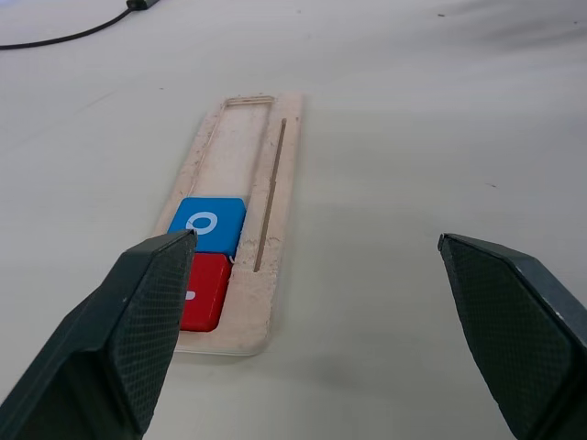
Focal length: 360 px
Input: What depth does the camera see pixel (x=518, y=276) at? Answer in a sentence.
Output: I'd say 69 mm.
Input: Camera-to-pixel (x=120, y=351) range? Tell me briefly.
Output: Estimated at 60 mm.
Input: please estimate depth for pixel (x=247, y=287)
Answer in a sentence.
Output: It's roughly 154 mm from the lens.
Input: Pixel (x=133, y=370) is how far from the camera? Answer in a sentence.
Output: It's 64 mm away.
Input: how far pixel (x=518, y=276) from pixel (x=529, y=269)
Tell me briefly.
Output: About 4 mm, straight-line.
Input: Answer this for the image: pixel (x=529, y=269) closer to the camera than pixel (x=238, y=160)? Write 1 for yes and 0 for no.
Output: 1
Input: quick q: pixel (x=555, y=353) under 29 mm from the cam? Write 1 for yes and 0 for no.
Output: 0
